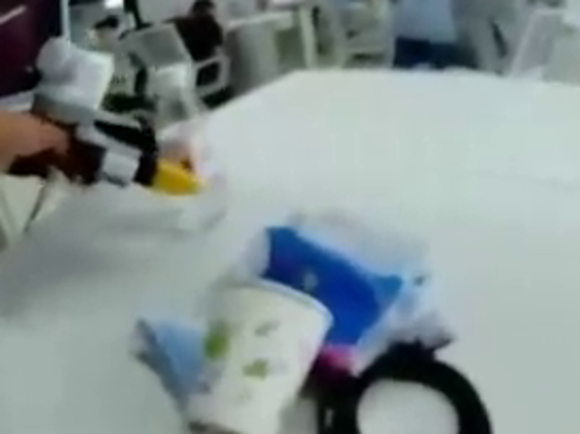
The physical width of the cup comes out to 5.9 cm.
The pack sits 30.7 cm from the camera.
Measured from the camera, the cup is 23.0 cm away.
